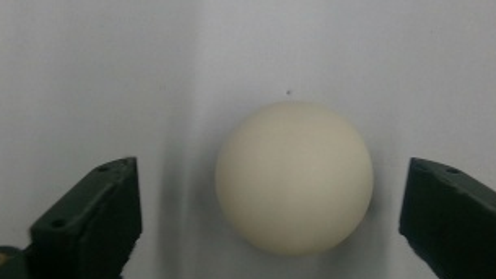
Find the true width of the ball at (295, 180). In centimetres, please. 3.9 cm
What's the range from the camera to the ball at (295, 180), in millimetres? 78 mm
